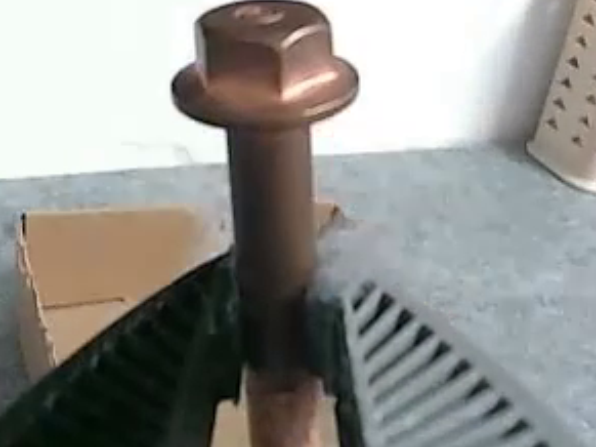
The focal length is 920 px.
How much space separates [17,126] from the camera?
19.91 inches

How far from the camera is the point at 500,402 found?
0.099 metres

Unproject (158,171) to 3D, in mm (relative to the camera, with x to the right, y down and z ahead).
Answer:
(-85, -32, 560)

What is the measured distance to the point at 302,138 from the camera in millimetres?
113

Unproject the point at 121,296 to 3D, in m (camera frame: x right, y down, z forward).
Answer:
(-0.084, 0.034, 0.444)

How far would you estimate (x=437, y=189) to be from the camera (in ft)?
2.031

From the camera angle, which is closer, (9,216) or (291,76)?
(291,76)

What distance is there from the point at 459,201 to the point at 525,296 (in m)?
0.099

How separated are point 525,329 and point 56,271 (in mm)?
247

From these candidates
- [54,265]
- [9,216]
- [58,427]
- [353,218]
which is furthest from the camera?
[353,218]

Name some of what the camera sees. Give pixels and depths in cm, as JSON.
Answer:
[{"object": "copper bolt", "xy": [265, 158], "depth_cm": 11.3}]

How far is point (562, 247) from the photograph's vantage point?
588mm

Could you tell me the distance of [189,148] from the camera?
57.0cm

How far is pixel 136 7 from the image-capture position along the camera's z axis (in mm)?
497

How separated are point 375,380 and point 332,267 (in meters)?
0.024

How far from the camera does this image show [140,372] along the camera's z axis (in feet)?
0.353

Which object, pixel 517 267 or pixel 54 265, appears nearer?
pixel 54 265

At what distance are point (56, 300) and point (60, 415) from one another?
339 millimetres
